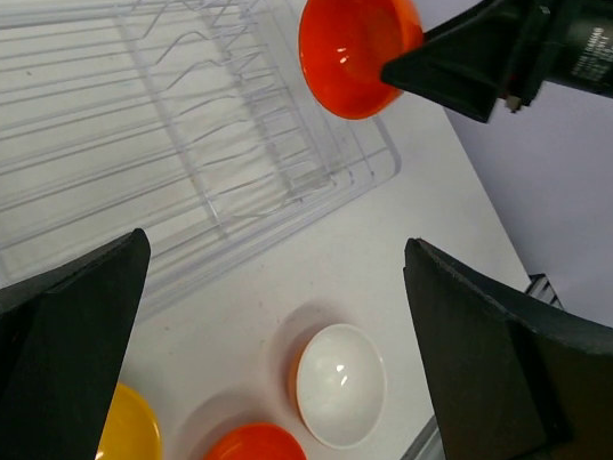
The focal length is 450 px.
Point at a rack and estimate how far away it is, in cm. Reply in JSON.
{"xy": [118, 93], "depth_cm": 45.6}
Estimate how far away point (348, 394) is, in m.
0.49
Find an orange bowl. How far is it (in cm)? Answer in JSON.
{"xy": [359, 23], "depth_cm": 35.4}
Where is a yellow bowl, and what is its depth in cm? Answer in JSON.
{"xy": [130, 435], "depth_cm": 34.0}
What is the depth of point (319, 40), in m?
0.37
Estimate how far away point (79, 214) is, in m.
0.40
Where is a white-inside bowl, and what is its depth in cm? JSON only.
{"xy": [341, 372], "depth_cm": 50.0}
